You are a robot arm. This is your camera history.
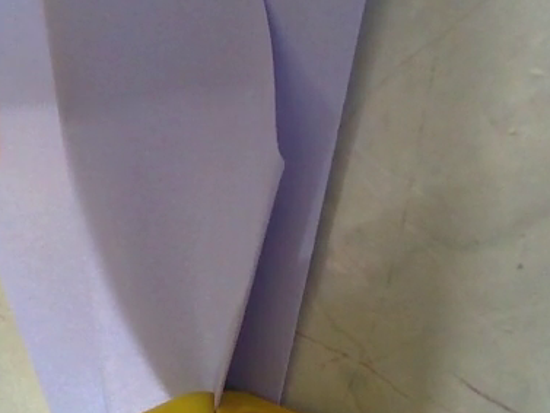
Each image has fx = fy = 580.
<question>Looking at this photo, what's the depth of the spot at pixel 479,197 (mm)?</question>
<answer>About 63 millimeters.</answer>
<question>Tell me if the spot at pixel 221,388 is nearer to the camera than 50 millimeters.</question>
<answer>No.</answer>
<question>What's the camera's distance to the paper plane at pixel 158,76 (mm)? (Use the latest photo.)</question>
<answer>About 85 millimeters.</answer>
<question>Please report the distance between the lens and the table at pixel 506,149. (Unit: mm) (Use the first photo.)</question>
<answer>About 61 millimeters.</answer>
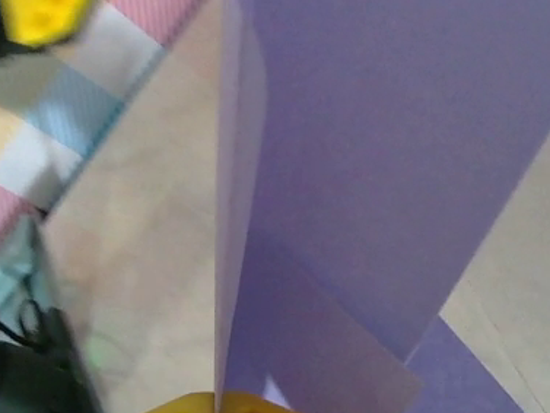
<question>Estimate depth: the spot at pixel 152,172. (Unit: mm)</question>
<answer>About 548 millimeters.</answer>
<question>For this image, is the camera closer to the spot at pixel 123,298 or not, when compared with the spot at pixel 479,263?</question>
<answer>No.</answer>
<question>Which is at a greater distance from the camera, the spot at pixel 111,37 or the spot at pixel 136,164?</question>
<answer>The spot at pixel 111,37.</answer>
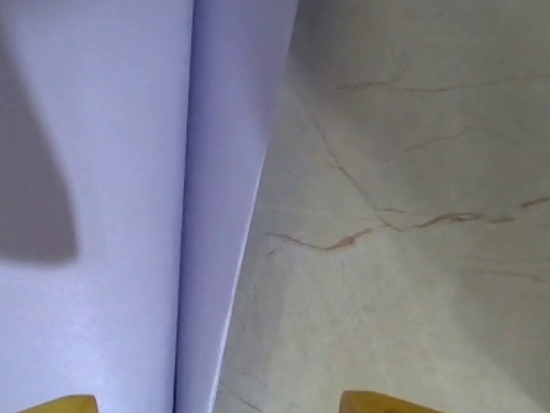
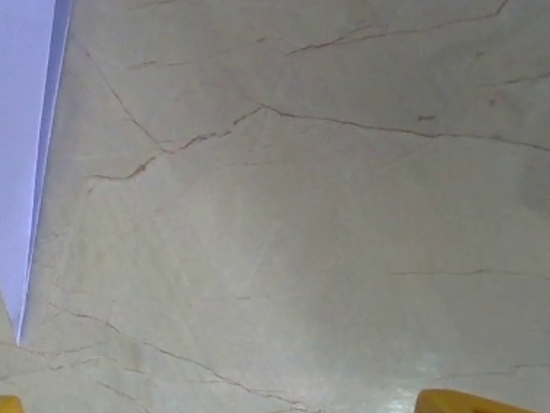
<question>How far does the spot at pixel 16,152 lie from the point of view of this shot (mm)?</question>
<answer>About 199 millimeters.</answer>
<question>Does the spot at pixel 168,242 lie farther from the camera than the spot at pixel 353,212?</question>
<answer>Yes.</answer>
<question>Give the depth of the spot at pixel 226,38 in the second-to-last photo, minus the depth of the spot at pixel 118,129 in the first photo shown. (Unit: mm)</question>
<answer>25 millimeters.</answer>
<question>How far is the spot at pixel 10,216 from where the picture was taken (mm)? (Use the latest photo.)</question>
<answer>About 205 millimeters.</answer>
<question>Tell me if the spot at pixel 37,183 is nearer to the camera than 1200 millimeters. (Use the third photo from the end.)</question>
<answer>Yes.</answer>
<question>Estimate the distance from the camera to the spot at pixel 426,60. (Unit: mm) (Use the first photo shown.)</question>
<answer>About 64 millimeters.</answer>
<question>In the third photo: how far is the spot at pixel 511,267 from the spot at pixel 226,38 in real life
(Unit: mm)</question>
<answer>About 68 millimeters.</answer>
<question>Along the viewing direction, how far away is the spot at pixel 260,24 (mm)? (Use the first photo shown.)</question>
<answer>About 73 millimeters.</answer>
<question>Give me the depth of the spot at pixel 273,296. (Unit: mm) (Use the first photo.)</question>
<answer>About 82 millimeters.</answer>
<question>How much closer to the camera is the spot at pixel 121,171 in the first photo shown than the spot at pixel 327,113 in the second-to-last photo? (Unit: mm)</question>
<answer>24 millimeters.</answer>
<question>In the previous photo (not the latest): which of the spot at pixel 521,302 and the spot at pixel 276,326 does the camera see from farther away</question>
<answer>The spot at pixel 276,326.</answer>
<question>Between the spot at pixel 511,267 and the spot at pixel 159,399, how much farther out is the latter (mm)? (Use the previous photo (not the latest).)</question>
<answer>About 35 millimeters.</answer>
